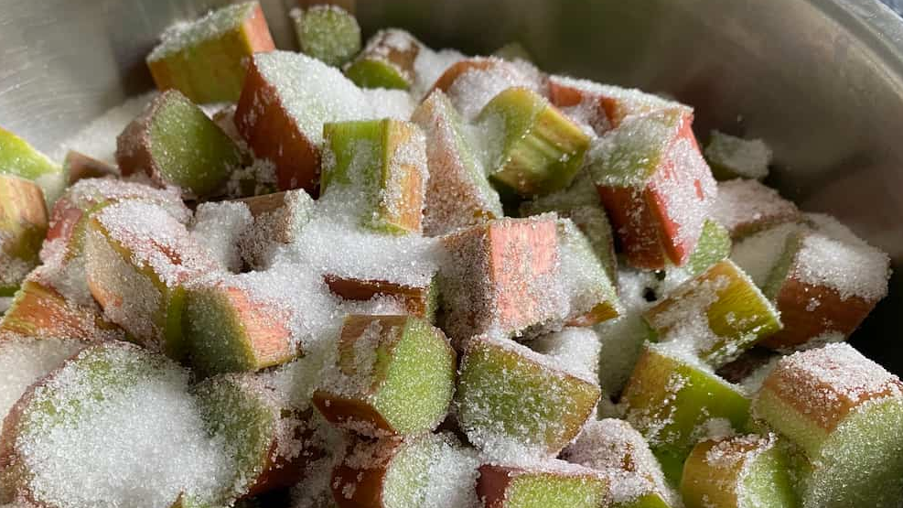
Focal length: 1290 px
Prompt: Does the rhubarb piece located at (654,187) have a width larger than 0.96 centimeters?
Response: yes

